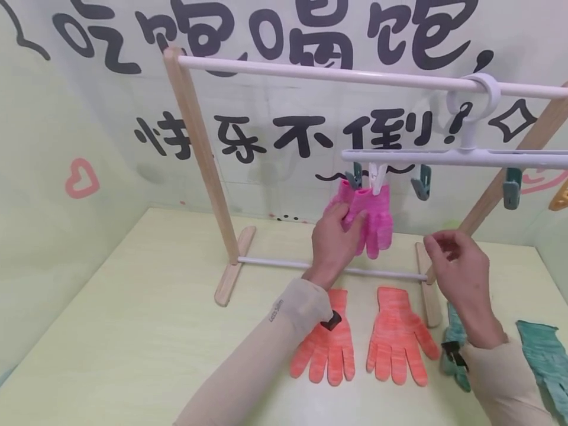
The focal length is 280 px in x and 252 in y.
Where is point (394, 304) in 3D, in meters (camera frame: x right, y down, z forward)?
(0.224, 0.206, 0.551)

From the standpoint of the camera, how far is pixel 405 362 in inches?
18.65

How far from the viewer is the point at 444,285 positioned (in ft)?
1.167

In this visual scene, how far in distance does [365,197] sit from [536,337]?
44.9 centimetres

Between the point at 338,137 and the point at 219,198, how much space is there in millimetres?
244

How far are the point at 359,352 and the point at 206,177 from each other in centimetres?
41.9

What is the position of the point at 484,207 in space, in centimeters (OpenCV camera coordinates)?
(30.7, -0.9, 39.5)

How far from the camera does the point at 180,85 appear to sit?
0.339m

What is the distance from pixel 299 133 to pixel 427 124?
22.9 cm

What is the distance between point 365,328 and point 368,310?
4.1 cm

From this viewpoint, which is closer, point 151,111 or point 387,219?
point 387,219

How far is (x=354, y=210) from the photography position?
0.469 metres

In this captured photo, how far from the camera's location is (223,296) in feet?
1.938

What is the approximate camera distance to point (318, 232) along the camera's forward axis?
1.498 ft

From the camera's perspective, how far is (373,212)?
1.530ft

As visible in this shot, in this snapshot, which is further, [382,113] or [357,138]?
[357,138]

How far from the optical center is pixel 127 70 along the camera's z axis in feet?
1.606

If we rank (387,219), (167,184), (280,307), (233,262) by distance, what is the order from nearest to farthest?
1. (280,307)
2. (387,219)
3. (233,262)
4. (167,184)

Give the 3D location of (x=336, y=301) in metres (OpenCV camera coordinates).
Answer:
(0.108, 0.198, 0.567)

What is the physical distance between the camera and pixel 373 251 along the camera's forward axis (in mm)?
516

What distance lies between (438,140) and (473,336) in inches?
14.11

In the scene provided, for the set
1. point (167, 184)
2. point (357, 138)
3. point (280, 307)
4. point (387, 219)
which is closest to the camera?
point (280, 307)
